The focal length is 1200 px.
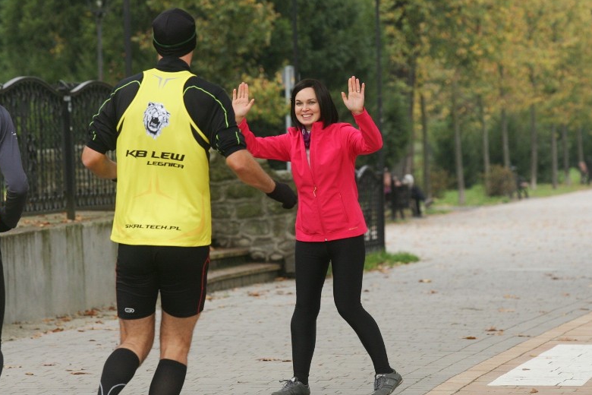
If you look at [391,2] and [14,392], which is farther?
[391,2]

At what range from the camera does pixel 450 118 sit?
136ft

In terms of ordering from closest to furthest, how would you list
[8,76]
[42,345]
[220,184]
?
[42,345]
[220,184]
[8,76]

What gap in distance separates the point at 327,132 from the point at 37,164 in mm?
5449

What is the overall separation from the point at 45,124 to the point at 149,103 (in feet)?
22.5

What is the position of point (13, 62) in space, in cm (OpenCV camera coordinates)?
(-814, -388, 3475)

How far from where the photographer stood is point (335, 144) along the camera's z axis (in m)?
6.48

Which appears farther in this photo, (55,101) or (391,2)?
(391,2)

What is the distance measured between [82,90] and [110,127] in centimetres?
724

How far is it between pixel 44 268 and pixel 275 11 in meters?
15.8

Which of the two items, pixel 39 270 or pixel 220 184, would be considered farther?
pixel 220 184

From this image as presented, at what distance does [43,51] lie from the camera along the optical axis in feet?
110

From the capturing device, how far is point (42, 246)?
35.4ft

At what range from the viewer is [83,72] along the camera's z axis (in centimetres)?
2918

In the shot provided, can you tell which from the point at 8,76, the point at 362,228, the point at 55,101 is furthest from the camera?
the point at 8,76

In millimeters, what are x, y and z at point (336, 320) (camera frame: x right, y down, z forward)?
(348, 1057, 10317)

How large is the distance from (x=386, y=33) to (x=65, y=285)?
770 inches

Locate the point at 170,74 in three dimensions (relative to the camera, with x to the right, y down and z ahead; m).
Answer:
(-0.50, -0.49, 4.83)

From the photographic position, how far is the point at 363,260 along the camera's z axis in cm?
659

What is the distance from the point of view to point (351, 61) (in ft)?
88.5

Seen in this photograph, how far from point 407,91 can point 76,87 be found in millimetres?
21433

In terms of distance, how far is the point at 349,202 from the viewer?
6.54 metres

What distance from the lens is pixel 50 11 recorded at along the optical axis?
33523mm
